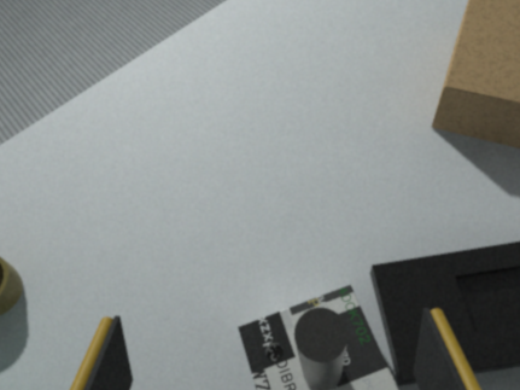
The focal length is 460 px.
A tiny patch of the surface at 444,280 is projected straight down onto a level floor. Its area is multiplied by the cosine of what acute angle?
0 degrees
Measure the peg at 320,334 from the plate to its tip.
6.5 cm
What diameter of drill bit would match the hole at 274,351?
0.8 cm
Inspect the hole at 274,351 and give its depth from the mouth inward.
0.4 cm
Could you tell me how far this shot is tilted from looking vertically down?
30 degrees
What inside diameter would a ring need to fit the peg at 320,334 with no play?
1.6 cm
